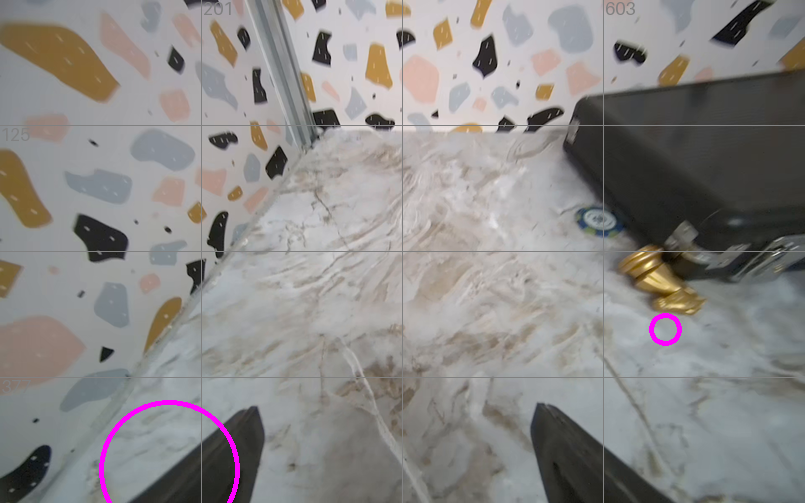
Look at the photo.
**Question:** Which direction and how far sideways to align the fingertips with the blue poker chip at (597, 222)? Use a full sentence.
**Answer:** The side offset from the fingertips to the blue poker chip at (597, 222) works out to 19.0 centimetres right.

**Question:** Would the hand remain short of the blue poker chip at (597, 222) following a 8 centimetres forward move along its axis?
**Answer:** yep

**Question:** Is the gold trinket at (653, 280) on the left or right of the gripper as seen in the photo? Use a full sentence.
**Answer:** The lateral correction needed for the gold trinket at (653, 280) is to the right.

